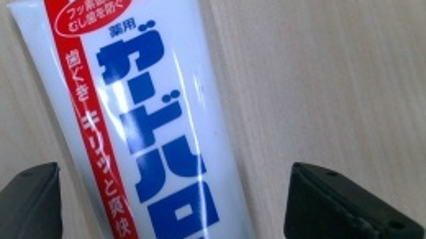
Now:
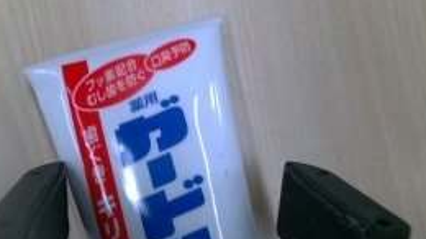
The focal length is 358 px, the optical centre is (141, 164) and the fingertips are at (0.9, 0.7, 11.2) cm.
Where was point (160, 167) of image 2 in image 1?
[140, 84]
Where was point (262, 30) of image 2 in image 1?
out of view
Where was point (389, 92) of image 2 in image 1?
[351, 25]
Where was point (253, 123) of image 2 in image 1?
[226, 56]
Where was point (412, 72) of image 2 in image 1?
[371, 6]
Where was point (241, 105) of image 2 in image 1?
[215, 39]
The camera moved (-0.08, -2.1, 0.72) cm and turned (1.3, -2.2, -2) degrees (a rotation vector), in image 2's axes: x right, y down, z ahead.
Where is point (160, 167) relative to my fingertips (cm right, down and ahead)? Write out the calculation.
Same point in image 1: (140, 84)
Lens distortion: small
Without the rotation = (140, 84) rotated by (-1.3, 2.2, 2) degrees = (156, 93)
Disparity in y = 93 − 167 = -74 px
Pixels from centre = 93 − 164 = -71 px
Depth = (focal length × move down − pixels from centre × move ahead) ÷ disparity = (358 × (-2.1) − (-71) × 0.72) ÷ (-74) = (-751.8 − (-51.12)) ÷ (-74) = -700.68 ÷ (-74) = 9.5 cm
Right of the camera = (x − centre x) × depth ÷ focal length = (160 − 141) × 9.5 ÷ 358 = 0.5 cm
Down from the camera = (y − centre y) × depth ÷ focal length = (167 − 164) × 9.5 ÷ 358 = 0.1 cm
Offset = (right, down, depth) − fingertips = (0.5, 0.1, 9.5) − (0.9, 0.7, 11.2) = (-0.4, -0.6, -1.7) cm
If I closed now, would that point be between the fingertips? maybe
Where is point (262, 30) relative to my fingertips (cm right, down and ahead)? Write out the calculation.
Same point in image 1: out of view, so can't triangulate
Estimated depth ≈ 12.1 cm
Right of the camera = (x − centre x) × depth ÷ focal length = (262 − 141) × 12.1 ÷ 358 = 4.1 cm
Down from the camera = (y − centre y) × depth ÷ focal length = (30 − 164) × 12.1 ÷ 358 = -4.5 cm
Offset = (right, down, depth) − fingertips = (4.1, -4.5, 12.1) − (0.9, 0.7, 11.2) = (3.2, -5.2, 0.9) cm
If I closed now, would that point be between the fingertips? no
